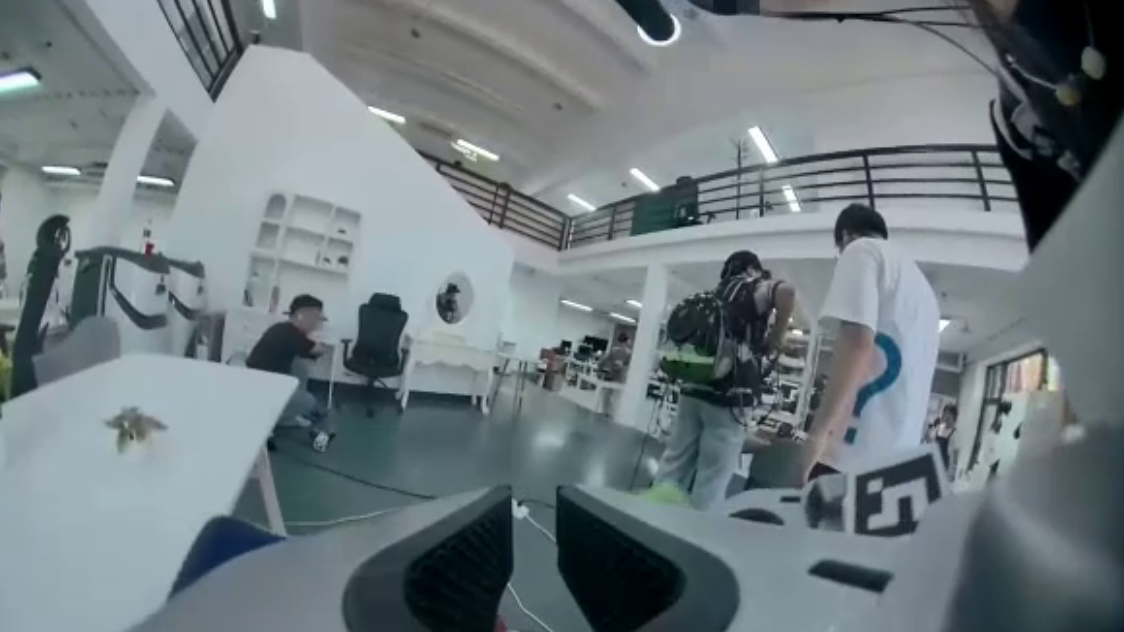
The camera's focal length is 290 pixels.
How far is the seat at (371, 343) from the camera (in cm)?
241.7
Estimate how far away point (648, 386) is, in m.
3.218
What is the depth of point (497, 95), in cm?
270.0
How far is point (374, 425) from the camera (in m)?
1.948
